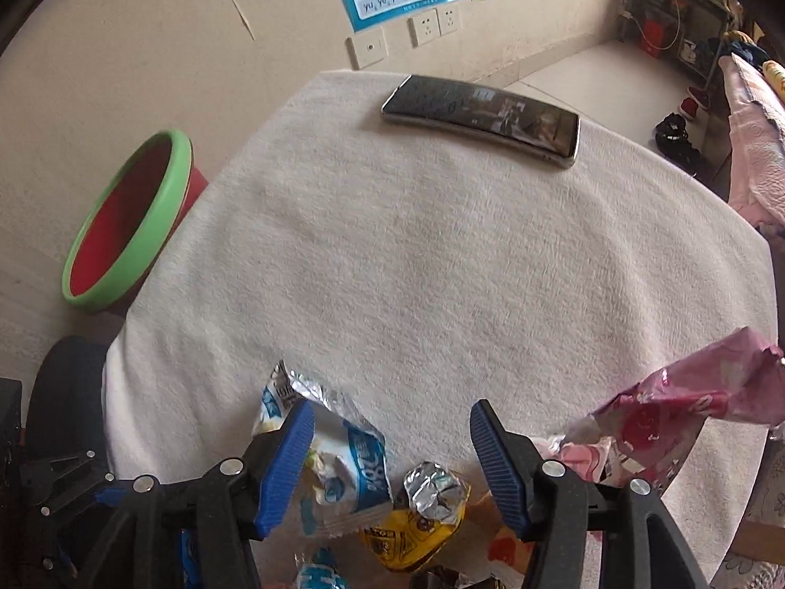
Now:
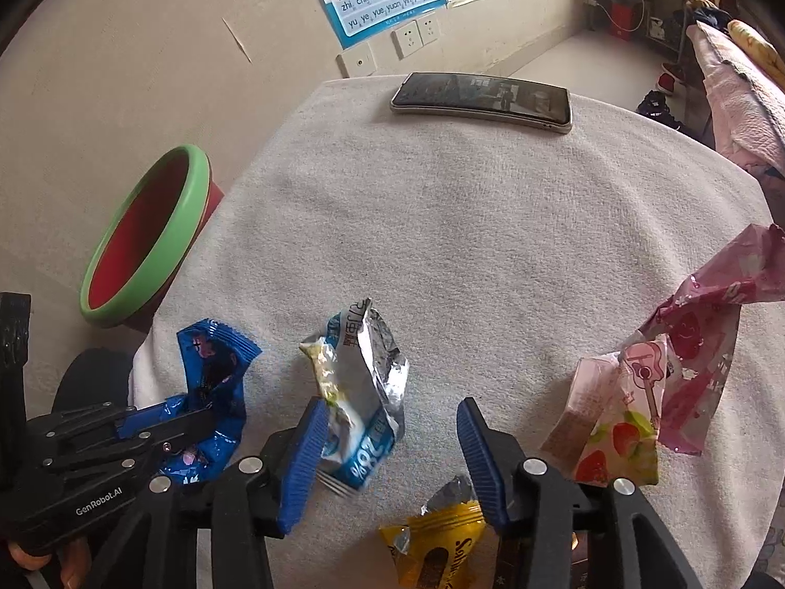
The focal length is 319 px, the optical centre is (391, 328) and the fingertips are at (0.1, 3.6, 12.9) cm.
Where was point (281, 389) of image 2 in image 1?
[234, 413]
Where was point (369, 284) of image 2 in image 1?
[324, 322]
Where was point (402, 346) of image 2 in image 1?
[347, 394]
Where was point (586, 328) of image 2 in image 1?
[537, 402]
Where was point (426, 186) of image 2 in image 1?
[399, 216]
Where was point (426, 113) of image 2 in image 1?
[417, 125]
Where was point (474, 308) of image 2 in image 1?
[423, 366]
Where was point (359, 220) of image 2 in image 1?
[324, 247]
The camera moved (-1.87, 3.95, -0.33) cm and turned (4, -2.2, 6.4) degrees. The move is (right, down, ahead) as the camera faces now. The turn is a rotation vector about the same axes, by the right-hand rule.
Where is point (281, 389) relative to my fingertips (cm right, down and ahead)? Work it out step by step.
Same point in image 1: (234, 413)
Lens distortion: too large to triangulate
Depth ~ 17.9 cm
Right of the camera ~ -6.5 cm
Down from the camera ~ 3.7 cm
Offset = (right, down, depth) - fingertips = (-6.5, 3.7, 17.9) - (0.1, 3.6, 12.9) = (-6.6, 0.1, 5.0) cm
Between the fingers? no
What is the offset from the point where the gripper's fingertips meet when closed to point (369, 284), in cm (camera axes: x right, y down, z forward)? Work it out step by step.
Same point in image 1: (324, 322)
Lens distortion: small
With the camera's turn undone = (324, 322) rotated by (-4, 2.2, -6.4) degrees = (338, 351)
Disparity in y = 351 - 284 = 67 px
Pixels from centre = 351 - 328 = 23 px
Depth = (focal length * move down - pixels from centre * move ahead) / disparity = (319 * 3.95 - 23 * (-0.33)) / 67 = (1260.05 - (-7.59)) / 67 = 1267.64 / 67 = 18.9 cm
Right of the camera = (x - centre x) * depth / focal length = (369 - 391) * 18.9 / 319 = -1.3 cm
Down from the camera = (y - centre y) * depth / focal length = (284 - 328) * 18.9 / 319 = -2.6 cm
Offset = (right, down, depth) - fingertips = (-1.3, -2.6, 18.9) - (0.1, 3.6, 12.9) = (-1.4, -6.2, 6.0) cm
Between the fingers? no
